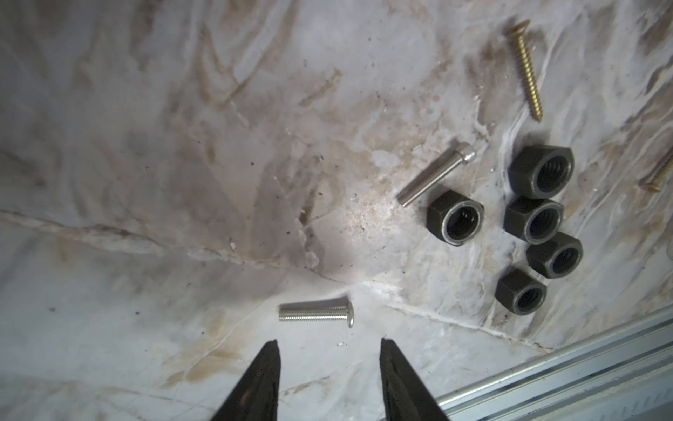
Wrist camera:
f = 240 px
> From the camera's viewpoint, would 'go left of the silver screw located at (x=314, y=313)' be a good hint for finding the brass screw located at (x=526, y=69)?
no
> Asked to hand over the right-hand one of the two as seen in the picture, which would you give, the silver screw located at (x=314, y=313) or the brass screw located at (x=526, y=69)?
the brass screw
